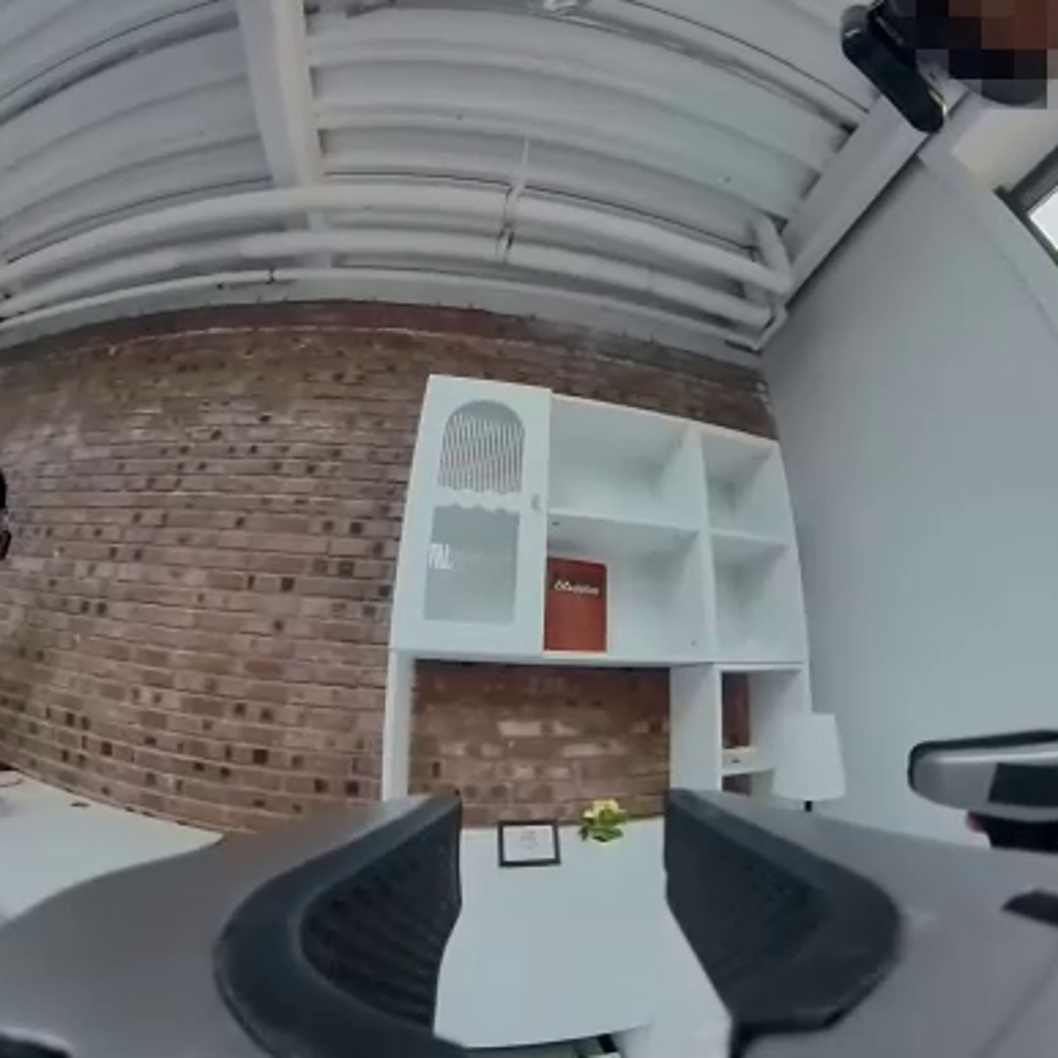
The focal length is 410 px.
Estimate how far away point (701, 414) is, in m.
1.522
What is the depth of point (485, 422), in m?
0.925
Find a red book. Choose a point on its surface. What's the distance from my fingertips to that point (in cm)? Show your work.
Where the fingertips would meet: at (598, 777), depth ≈ 11.0 cm
Red book: at (575, 583), depth ≈ 107.2 cm
Ahead = object depth - fingertip depth = 107.2 - 11.0 = 96.2 cm
Right of the fingertips ≈ 0.7 cm
Down from the fingertips ≈ -6.5 cm
Distance = sqrt(ahead^2 + right^2 + down^2) = sqrt(96.2^2 + 0.7^2 + (-6.5)^2) = 96.4 cm
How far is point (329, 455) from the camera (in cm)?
114.9
